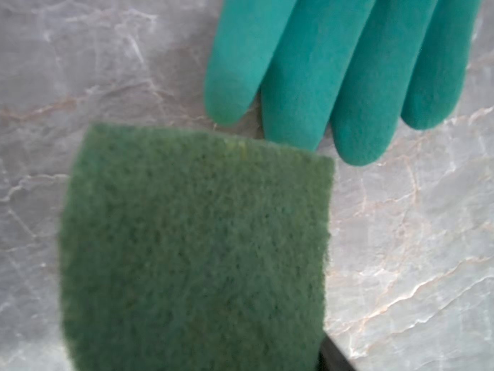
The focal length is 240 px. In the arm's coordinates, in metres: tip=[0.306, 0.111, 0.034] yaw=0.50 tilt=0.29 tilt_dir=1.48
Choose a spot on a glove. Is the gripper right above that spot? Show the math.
Glove: pixel (332, 74)
Going straight down, the gripper lands at: (232, 310)
Error right in the picture ≈ 0.030 m
Error up in the picture ≈ 0.093 m
Picture right, in the arm's axes = (cos(yaw), sin(yaw)) = (cos(0.50), sin(0.50)) = (0.878, 0.479)
Picture up, in the arm's axes = (-sin(yaw), cos(yaw)) = (-0.479, 0.878)
Move = error right × picture right + error up × picture up = 0.030 × (0.878, 0.479) + 0.093 × (-0.479, 0.878) = (-0.018, 0.096) m
Goal = tip + move = (0.306, 0.111) + (-0.018, 0.096) = (0.288, 0.207) m
Length of the move = √((-0.018)² + 0.096²) = 0.098 m
Lined up (within 0.02 m)? 0.098 ≥ 0.02, so no
